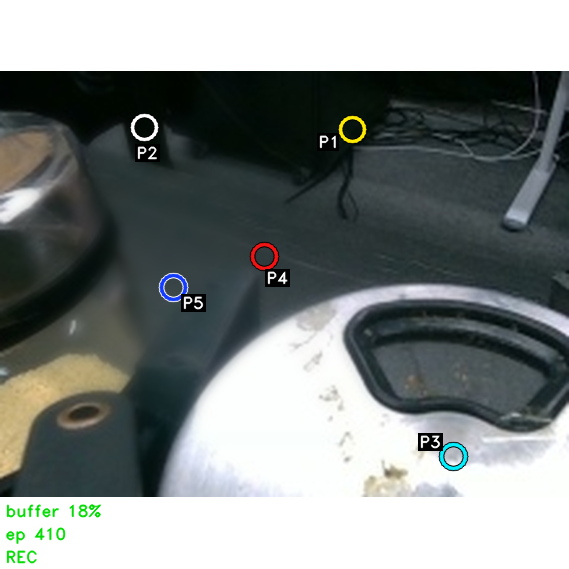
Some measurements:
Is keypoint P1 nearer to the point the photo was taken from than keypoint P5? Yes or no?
no

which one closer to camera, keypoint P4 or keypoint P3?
keypoint P3

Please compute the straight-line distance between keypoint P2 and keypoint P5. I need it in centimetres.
147.6

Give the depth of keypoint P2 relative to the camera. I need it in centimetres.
160.8

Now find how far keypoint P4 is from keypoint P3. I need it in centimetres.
19.8

